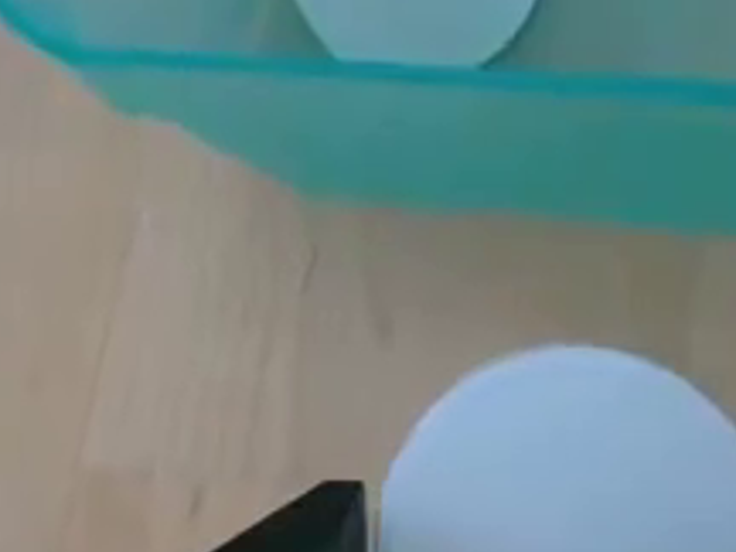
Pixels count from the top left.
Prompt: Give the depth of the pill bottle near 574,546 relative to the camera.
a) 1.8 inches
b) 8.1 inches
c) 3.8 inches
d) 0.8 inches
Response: c

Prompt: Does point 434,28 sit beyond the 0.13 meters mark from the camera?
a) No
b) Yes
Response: b

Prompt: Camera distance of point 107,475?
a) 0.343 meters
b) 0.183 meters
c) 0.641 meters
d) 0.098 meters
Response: b

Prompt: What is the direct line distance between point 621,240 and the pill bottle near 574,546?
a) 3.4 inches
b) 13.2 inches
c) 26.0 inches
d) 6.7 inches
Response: a

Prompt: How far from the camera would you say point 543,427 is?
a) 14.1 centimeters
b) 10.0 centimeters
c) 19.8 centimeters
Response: b

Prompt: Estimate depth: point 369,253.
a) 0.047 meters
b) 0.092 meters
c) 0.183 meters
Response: c

